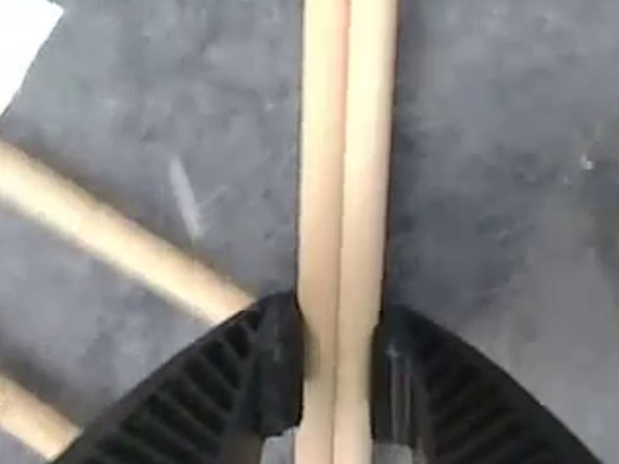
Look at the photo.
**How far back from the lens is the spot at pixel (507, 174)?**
12.1 centimeters.

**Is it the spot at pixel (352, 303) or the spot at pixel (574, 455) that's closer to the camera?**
The spot at pixel (574, 455).

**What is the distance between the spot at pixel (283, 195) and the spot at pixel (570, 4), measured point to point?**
4.6 centimeters.

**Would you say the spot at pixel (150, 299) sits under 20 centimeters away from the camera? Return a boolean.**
True

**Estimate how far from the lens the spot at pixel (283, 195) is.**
12.4 centimeters.

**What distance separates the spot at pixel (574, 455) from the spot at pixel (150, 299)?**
6.5 centimeters.

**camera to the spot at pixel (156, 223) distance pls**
12.8 centimeters.

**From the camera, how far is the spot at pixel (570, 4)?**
11.0 centimeters.

